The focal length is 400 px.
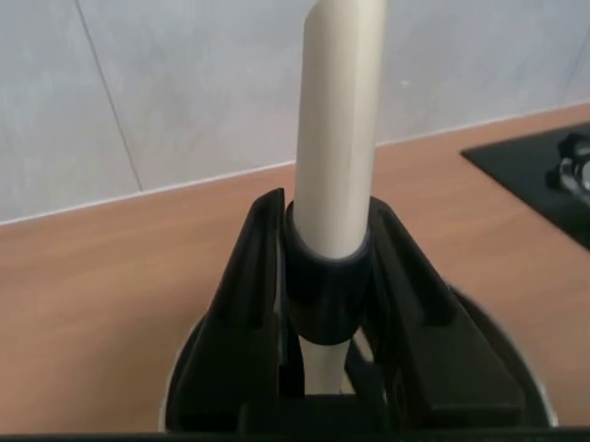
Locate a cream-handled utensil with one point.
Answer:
[338,123]

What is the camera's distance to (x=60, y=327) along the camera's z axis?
40.6cm

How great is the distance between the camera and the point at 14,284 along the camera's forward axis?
17.92 inches

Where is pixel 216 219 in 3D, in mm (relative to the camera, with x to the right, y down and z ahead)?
(-109, -3, 551)

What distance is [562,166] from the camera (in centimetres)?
63.6

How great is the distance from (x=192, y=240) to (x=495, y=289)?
37.0cm

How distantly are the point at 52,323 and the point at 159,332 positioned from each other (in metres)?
0.117

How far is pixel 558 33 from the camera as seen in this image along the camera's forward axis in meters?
0.735

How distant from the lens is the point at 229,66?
567mm

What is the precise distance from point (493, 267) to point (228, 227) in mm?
335

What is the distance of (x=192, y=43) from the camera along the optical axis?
20.93 inches

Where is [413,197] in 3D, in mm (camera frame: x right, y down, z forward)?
(175, -36, 594)

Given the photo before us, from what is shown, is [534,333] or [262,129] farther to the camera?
[262,129]

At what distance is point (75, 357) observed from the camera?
14.82 inches

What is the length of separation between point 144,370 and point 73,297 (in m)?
0.139

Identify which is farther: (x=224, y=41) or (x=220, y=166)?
(x=220, y=166)

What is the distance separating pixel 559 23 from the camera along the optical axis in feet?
2.371

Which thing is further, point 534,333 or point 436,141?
point 436,141
